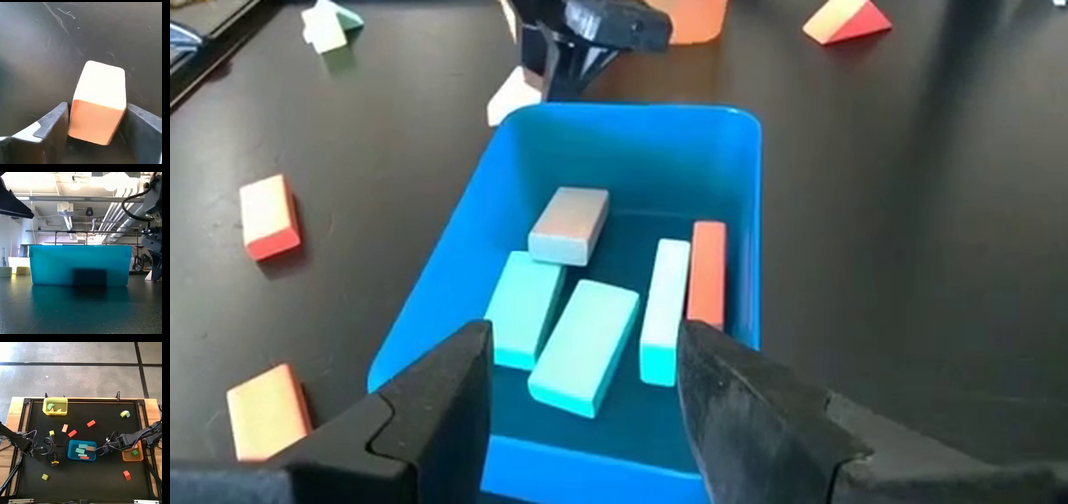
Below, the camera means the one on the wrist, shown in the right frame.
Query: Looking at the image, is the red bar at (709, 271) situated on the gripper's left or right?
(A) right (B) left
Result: A
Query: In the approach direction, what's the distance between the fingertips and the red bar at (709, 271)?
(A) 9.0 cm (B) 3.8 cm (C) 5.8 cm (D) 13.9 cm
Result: D
